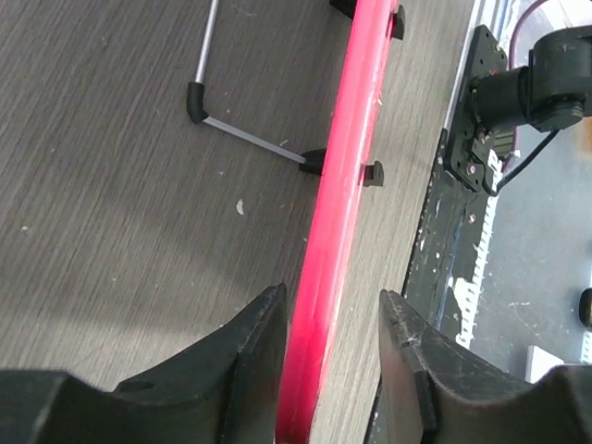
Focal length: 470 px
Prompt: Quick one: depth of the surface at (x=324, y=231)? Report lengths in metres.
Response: 0.135 m.

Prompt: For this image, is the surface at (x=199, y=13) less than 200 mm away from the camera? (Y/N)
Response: N.

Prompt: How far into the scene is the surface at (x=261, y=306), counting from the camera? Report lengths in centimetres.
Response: 12.2 cm.

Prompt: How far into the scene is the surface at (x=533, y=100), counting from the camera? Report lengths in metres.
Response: 0.452 m.

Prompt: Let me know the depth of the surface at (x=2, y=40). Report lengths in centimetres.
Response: 25.8 cm.

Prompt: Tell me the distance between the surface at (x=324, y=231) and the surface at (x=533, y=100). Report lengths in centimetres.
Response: 41.0 cm.

